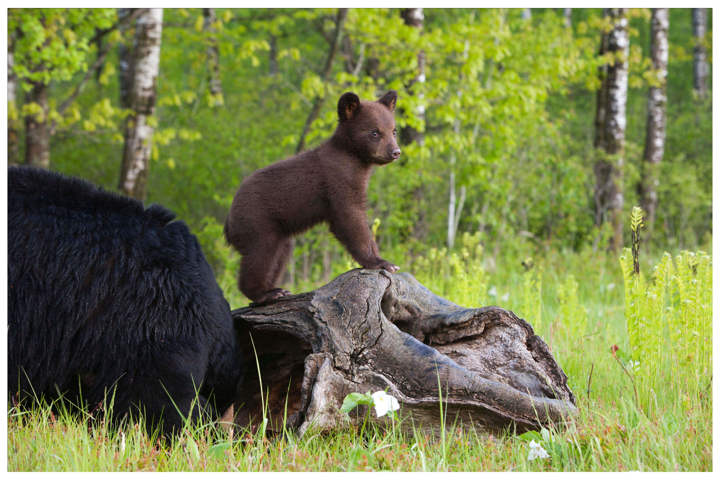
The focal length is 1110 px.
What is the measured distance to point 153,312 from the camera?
5035 mm

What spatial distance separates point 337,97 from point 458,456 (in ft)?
39.5

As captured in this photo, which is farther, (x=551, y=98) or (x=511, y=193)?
(x=551, y=98)

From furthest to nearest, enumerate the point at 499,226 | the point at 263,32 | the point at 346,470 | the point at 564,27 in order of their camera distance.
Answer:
the point at 263,32 → the point at 564,27 → the point at 499,226 → the point at 346,470

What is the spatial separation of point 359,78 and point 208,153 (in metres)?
8.78

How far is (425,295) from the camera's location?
252 inches

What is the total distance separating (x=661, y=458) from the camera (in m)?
4.43

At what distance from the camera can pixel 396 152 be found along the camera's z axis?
5.77 metres

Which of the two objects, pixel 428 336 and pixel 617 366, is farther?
pixel 617 366

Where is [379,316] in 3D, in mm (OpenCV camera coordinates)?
(96, 379, 5531)

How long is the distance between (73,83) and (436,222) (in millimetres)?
27055

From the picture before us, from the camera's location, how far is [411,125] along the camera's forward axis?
15047mm

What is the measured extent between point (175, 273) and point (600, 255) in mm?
12712

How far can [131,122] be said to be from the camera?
15992 mm

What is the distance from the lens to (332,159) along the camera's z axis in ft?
19.5

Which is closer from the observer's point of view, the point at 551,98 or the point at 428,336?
the point at 428,336

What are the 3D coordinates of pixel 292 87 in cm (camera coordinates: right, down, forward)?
(-100, -228, 1667)

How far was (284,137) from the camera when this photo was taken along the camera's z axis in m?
18.7

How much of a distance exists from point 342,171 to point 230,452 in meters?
1.77

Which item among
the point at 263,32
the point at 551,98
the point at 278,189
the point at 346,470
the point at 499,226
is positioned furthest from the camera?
the point at 263,32

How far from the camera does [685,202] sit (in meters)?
20.6

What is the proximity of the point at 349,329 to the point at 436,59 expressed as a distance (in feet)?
41.1

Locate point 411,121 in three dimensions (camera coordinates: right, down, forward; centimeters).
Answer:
(69, -161, 1509)
